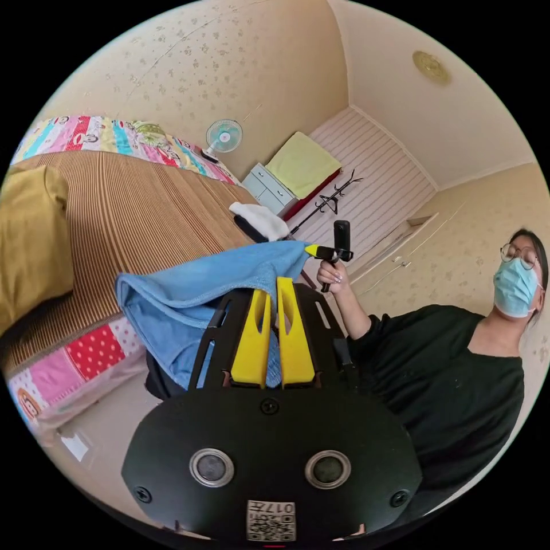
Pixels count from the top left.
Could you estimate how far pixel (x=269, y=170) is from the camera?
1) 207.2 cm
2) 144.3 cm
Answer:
1
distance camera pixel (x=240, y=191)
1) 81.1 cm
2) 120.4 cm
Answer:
2
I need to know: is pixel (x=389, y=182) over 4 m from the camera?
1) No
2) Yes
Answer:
1
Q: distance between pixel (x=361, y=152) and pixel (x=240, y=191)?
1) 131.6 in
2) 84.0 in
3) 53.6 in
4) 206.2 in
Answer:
2
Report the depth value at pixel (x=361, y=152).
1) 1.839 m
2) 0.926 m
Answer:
1
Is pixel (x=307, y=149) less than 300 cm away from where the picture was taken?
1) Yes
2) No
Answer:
1
